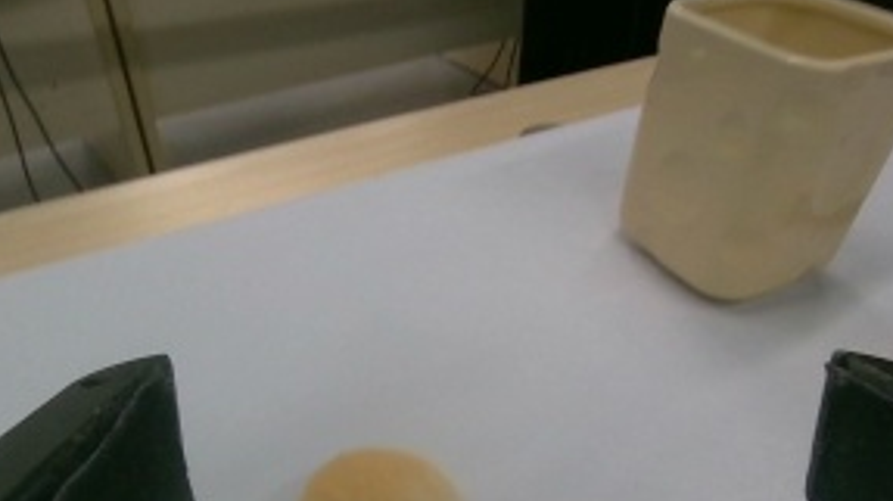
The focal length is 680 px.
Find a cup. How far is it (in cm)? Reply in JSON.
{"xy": [794, 66], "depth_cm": 22.6}
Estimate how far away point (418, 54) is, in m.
1.604
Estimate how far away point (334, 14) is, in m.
1.432
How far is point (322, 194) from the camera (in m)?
0.355
